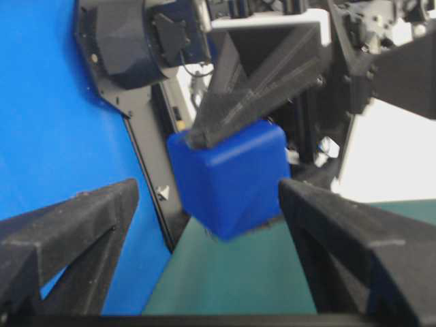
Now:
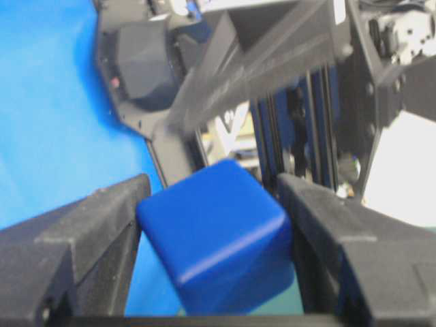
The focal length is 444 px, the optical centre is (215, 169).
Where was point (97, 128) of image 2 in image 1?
[76, 102]
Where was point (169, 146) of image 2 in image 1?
[145, 125]
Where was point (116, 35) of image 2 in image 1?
[95, 12]
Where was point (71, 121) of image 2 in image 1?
[52, 94]
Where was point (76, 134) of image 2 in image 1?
[56, 107]
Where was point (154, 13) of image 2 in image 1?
out of view
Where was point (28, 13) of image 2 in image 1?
out of view
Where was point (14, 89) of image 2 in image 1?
out of view
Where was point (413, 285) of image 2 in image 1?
on the gripper
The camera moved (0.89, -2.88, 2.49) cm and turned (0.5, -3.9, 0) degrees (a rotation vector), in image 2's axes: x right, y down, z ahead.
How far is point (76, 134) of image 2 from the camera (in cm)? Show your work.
In image 1: (56, 107)
Lens distortion: small
Without the rotation = (56, 107) rotated by (-0.5, 3.9, 0) degrees = (89, 112)
Disparity in y = 112 - 134 = -22 px
Pixels from centre = 112 - 169 = -57 px
Depth = (focal length × move down - pixels from centre × move ahead) / disparity = (444 × (-2.88) - (-57) × 2.49) / (-22) = (-1278.72 - (-141.93)) / (-22) = -1136.79 / (-22) = 51.7 cm
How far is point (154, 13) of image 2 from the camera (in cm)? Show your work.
In image 1: out of view, so can't triangulate
Depth by eye ≈ 69.9 cm
